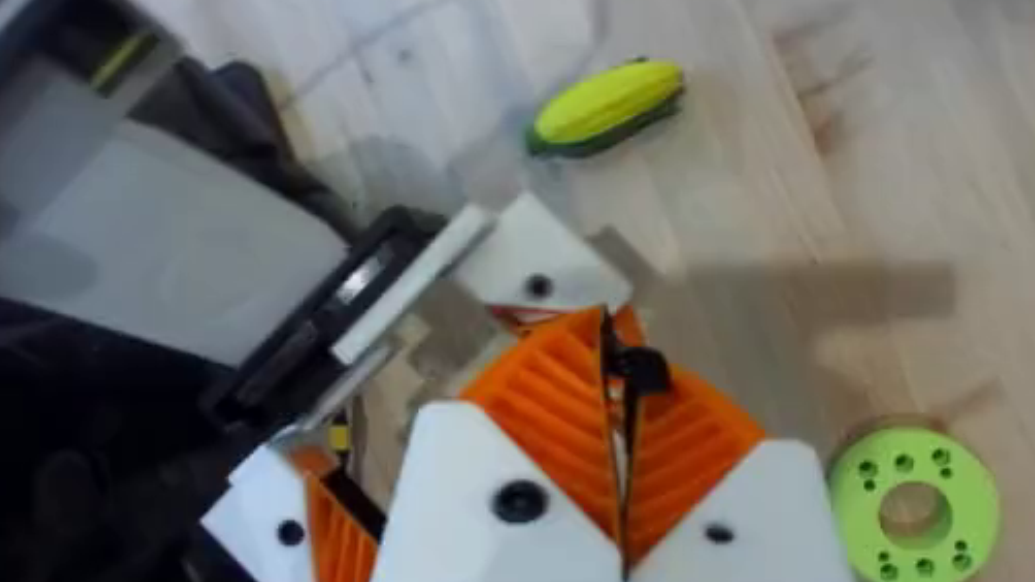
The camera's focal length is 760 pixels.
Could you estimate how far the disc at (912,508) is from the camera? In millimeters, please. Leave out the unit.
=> 419
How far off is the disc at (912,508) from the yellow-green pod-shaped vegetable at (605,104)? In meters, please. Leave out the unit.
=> 0.28
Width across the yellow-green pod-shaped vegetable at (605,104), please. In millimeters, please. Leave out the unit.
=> 39
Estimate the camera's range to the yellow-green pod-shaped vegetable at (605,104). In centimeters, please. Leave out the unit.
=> 40
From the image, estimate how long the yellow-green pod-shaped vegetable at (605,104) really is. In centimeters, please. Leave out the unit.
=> 9
